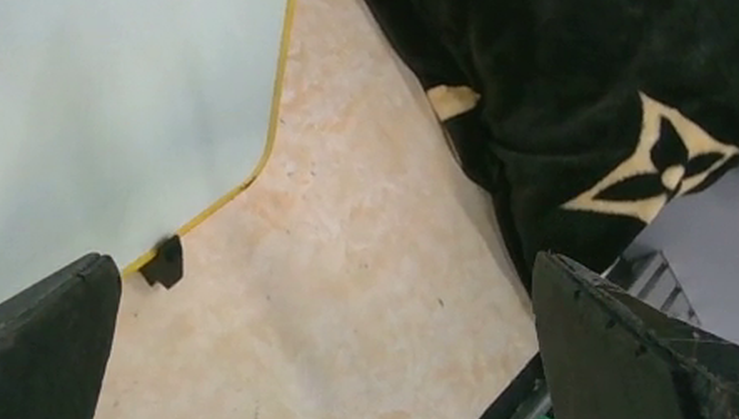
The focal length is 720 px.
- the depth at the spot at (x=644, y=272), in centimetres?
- 78.7 cm
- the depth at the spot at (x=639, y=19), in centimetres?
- 54.7 cm
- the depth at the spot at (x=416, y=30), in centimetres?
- 62.7 cm
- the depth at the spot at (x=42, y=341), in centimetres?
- 10.7 cm
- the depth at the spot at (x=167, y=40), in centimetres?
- 30.2 cm
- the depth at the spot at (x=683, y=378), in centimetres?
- 9.4 cm
